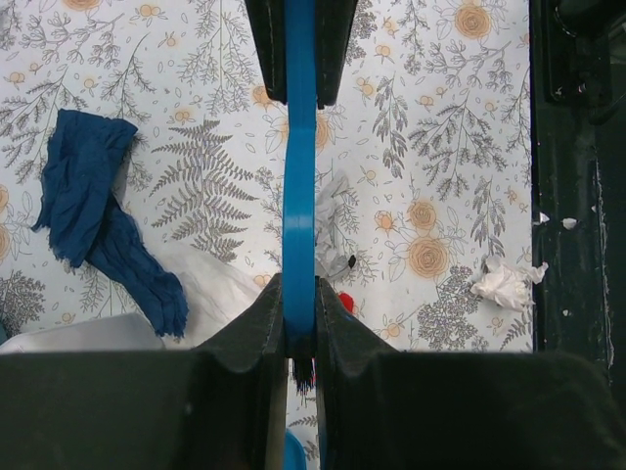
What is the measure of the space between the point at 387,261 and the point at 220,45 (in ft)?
0.894

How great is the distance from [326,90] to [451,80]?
1.157 ft

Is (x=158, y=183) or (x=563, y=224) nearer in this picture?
(x=158, y=183)

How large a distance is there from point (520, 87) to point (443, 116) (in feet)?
0.307

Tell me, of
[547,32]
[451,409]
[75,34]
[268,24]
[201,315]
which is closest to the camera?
[451,409]

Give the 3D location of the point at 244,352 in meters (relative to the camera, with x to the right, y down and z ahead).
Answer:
(-0.012, 0.023, 0.077)

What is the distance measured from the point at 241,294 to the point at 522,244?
0.282 metres

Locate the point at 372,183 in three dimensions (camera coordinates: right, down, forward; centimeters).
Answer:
(6.6, -5.4, 37.8)

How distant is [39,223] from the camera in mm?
347

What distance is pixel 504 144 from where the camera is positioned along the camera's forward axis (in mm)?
393

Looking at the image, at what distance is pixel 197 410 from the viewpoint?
41 millimetres

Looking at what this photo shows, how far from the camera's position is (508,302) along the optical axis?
0.341 metres

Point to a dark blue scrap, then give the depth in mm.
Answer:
(98, 225), 331 mm

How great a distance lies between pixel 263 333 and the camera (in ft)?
0.293

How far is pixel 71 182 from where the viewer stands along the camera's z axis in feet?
1.121

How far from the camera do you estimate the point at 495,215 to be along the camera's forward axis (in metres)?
0.383

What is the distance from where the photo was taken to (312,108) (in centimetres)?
10.4

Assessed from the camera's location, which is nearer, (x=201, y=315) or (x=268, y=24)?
(x=268, y=24)
